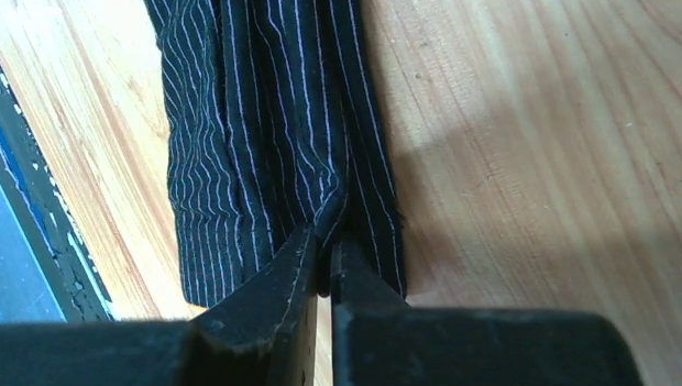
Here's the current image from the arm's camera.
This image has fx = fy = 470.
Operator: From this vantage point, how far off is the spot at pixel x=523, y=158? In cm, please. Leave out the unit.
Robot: 11.3
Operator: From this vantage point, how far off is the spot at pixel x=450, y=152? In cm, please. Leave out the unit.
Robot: 12.6
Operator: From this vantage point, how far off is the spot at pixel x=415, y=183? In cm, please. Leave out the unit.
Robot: 13.6
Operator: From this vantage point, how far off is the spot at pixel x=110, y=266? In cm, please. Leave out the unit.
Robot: 31.8
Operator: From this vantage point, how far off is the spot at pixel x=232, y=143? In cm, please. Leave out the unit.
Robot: 15.8
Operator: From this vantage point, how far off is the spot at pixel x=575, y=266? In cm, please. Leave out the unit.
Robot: 11.4
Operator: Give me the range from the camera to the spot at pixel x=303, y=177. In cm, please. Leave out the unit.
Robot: 14.6
